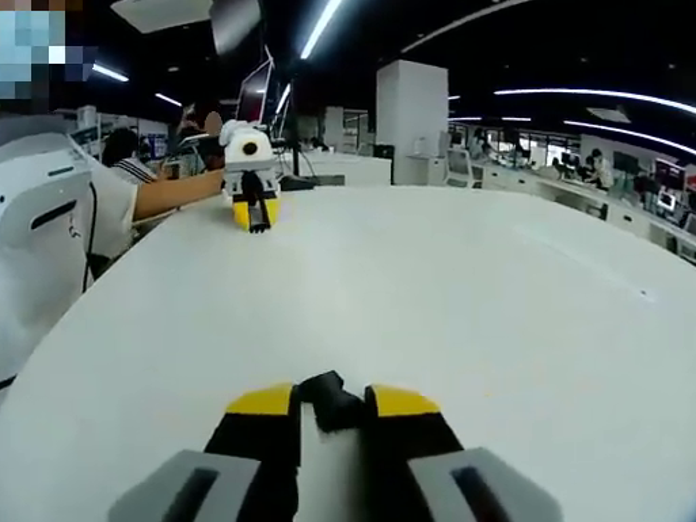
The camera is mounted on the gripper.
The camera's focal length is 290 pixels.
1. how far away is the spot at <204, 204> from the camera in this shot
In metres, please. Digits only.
0.572
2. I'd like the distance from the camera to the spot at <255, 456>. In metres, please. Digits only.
0.061
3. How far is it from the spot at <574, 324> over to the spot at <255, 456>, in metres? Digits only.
0.254
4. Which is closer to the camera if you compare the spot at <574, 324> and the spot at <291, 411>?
spot at <291, 411>
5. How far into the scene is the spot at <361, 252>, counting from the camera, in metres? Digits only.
0.318
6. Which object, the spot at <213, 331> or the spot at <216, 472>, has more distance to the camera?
spot at <213, 331>
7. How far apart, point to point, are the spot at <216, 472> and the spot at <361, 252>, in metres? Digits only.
0.279
